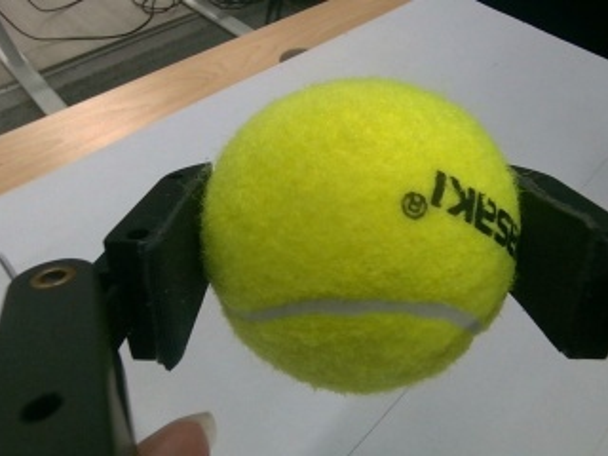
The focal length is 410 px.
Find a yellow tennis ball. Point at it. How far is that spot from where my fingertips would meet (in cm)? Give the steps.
Where the fingertips would meet: at (345, 210), depth ≈ 10.8 cm
Yellow tennis ball: at (361, 227), depth ≈ 7.5 cm
Forward = object depth - fingertip depth = 7.5 - 10.8 = -3.3 cm
Right of the fingertips ≈ 0.2 cm
Down from the fingertips ≈ 0.4 cm
Total distance = sqrt(forward^2 + right^2 + down^2) = sqrt((-3.3)^2 + 0.2^2 + 0.4^2) = 3.3 cm
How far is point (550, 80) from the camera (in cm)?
44.1
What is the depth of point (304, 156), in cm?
7.8
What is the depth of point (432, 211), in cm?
7.7
